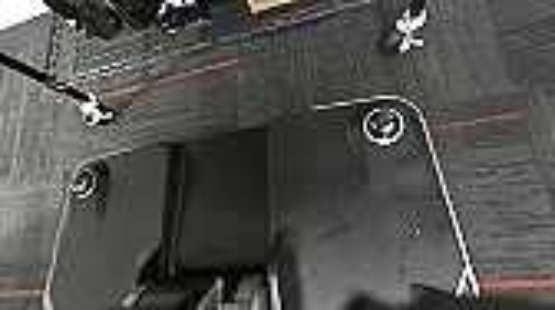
Check: pixel 365,248 nearer than 8.2 inches to camera?
No
Give the depth of pixel 454,229 relative to the camera.
13.5 inches
What is the depth value of pixel 361,212?
15.0 inches
please estimate depth for pixel 156,90
35.7 inches
Where along the depth axis is pixel 510,235, counting from the camera?
22.5 inches
please estimate depth for pixel 37,150
39.4 inches
